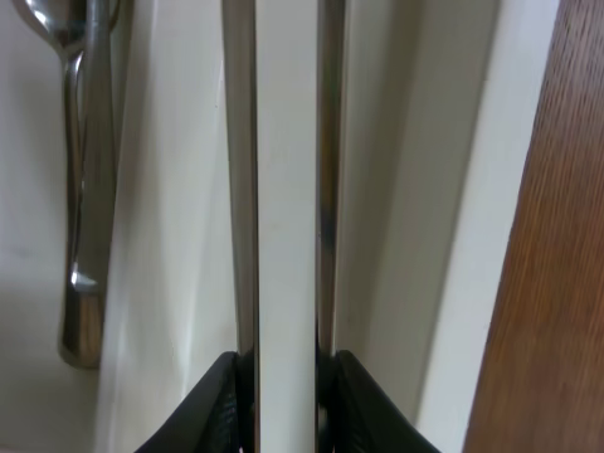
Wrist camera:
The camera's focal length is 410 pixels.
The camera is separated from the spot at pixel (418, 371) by 0.123 m.
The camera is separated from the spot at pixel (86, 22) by 0.148 m.
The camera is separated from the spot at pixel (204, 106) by 0.159 m.
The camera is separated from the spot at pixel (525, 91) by 0.110 m.
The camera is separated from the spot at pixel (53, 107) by 0.160 m.
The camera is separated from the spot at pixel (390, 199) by 0.162 m.
